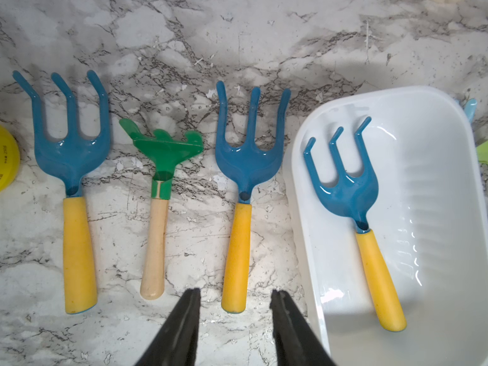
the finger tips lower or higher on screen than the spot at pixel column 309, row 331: Higher.
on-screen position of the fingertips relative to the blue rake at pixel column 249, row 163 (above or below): Below.
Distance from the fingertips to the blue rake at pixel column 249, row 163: 5.8 inches.
